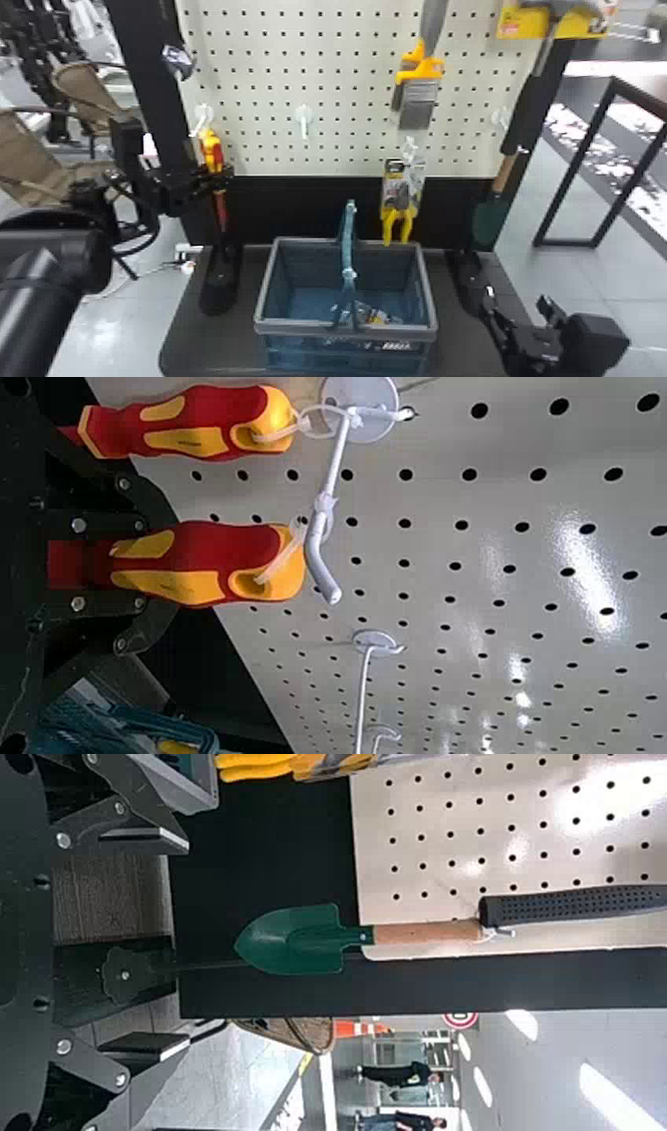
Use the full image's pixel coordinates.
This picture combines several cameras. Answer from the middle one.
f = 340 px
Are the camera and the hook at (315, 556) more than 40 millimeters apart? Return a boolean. True
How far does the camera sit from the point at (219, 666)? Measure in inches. Approximately 19.3 inches.
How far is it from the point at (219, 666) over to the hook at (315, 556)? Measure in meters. Approximately 0.460 meters.
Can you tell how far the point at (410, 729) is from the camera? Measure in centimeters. Approximately 36.4 centimeters.
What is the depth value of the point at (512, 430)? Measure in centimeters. Approximately 14.1 centimeters.
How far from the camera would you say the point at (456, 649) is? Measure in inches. Approximately 9.8 inches.
